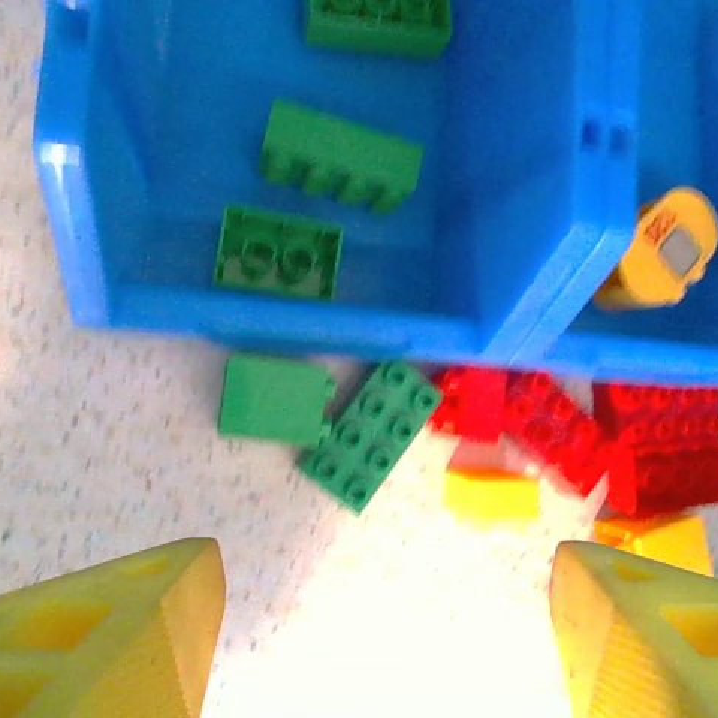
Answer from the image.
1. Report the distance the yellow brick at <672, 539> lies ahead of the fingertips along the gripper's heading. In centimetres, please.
Approx. 14cm.
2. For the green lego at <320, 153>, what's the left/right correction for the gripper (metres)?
It's 0.03m left.
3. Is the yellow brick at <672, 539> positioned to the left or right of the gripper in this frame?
Right, that's it.
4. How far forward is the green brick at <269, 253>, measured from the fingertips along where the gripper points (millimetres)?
Roughly 162mm.
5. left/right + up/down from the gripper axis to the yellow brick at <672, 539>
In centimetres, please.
The gripper should go 13cm right and 12cm down.
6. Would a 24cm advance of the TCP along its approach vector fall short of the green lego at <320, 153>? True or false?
false
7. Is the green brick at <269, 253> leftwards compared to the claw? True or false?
true
